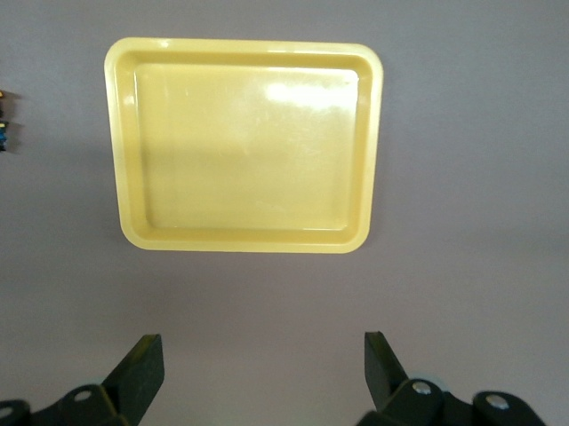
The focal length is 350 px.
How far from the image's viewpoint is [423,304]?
0.52 metres

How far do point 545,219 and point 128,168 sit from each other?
579 millimetres

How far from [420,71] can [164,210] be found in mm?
386

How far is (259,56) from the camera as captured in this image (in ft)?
1.34

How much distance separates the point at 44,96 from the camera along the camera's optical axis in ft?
1.44

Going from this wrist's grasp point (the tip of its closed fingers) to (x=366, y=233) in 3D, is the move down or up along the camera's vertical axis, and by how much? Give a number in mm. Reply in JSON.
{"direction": "up", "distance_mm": 34}

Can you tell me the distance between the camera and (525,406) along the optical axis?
9.5 cm

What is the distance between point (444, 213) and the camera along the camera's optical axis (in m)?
0.48

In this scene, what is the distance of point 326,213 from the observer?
1.587 ft

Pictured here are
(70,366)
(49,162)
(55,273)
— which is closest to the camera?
(49,162)

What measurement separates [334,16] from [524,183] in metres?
0.34

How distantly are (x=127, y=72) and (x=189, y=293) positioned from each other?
0.31m

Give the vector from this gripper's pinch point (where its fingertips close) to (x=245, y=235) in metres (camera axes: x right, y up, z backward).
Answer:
(-0.045, 0.030, -0.313)

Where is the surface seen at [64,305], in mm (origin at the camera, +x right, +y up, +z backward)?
(-337, -139, -517)

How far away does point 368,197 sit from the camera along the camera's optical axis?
0.45 metres

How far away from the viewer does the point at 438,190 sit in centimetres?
47.5

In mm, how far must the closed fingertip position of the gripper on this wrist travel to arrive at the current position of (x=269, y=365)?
423

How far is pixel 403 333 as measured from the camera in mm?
533

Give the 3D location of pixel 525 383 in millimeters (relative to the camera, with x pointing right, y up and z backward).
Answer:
(392, -279, -559)

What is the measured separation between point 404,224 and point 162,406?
0.49 m

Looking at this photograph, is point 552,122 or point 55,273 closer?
point 552,122

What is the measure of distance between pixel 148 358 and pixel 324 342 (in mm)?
441

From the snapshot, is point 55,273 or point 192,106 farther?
point 55,273

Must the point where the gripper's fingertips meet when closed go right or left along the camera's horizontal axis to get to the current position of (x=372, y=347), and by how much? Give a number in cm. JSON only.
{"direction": "right", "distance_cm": 4.5}

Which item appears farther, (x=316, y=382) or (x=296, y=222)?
(x=316, y=382)

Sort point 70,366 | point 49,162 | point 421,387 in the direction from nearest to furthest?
1. point 421,387
2. point 49,162
3. point 70,366

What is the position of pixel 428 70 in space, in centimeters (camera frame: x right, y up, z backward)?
(18.1, 18.3, -43.4)
